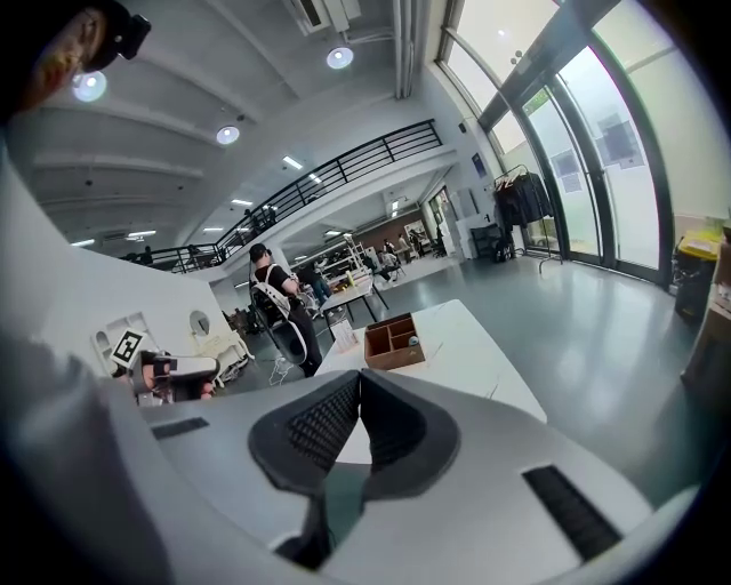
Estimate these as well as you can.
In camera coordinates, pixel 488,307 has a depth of 1.86 m.
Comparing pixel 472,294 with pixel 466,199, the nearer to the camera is pixel 472,294.
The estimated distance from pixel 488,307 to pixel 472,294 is 0.52 m.
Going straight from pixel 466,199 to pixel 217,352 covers 6.35 m.
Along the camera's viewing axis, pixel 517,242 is 2.53 m out.
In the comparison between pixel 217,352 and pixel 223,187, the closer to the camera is pixel 217,352.
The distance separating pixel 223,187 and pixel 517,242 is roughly 8.03 m.
